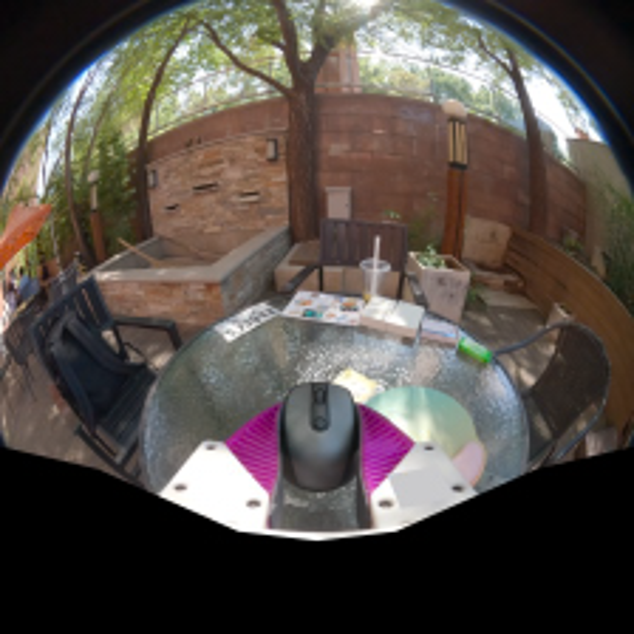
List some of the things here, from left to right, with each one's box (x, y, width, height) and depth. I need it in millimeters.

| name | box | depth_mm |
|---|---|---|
| black metal chair | [283, 218, 144, 91] | 1316 |
| yellow packet | [334, 368, 45, 34] | 448 |
| clear plastic cup | [359, 258, 32, 45] | 674 |
| white book | [359, 297, 37, 34] | 642 |
| green round placemat | [365, 388, 113, 71] | 381 |
| white book | [385, 300, 40, 37] | 599 |
| stone planter | [408, 252, 62, 71] | 1731 |
| wooden lamp post | [442, 99, 25, 159] | 1804 |
| green plastic bottle | [459, 337, 33, 28] | 512 |

